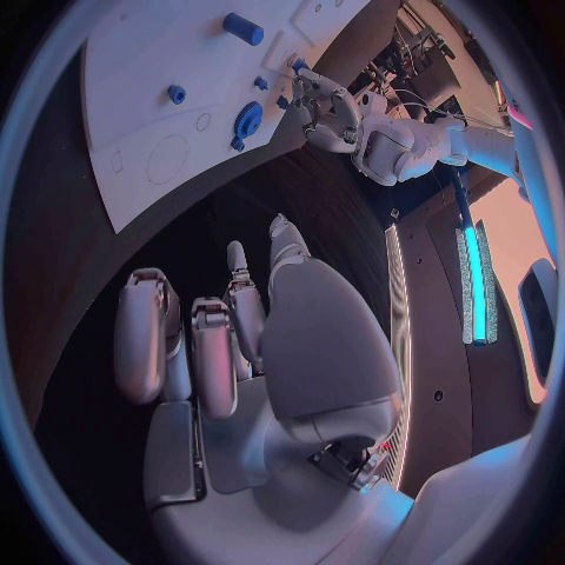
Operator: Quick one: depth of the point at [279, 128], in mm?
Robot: about 375 millimetres
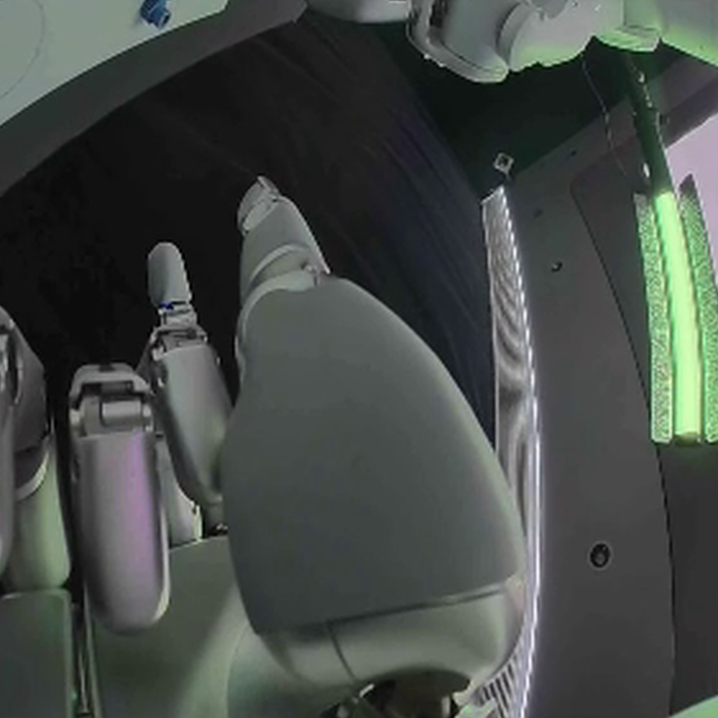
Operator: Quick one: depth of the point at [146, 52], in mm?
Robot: about 253 millimetres
